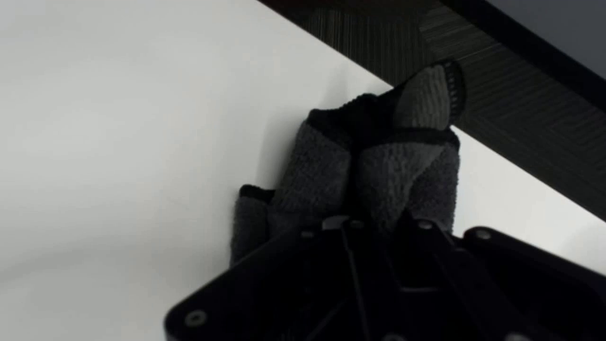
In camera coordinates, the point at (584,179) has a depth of 120 cm.
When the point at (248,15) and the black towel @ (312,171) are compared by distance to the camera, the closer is the black towel @ (312,171).
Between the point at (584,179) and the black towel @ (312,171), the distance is 143 cm.
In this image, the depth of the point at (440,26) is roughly 126 cm.
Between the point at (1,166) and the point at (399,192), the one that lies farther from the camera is the point at (1,166).
